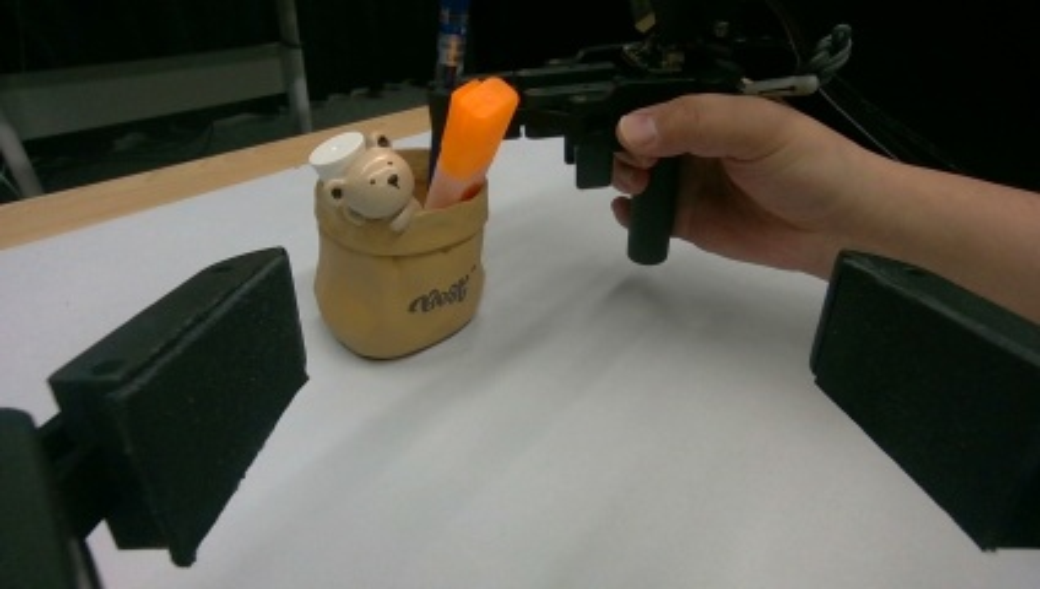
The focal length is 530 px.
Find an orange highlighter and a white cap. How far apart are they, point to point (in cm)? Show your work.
Orange highlighter: at (486, 101), depth ≈ 19.5 cm
White cap: at (334, 153), depth ≈ 21.6 cm
Gap in the image plane ≈ 6.5 cm
Depth gap = 21.6 - 19.5 = 2.1 cm
Straight-line distance = √(gap in the image plane² + depth gap²) = √(6.5² + 2.1²) = 6.8 cm
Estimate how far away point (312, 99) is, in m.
2.29
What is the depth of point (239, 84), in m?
1.59
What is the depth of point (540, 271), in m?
0.33
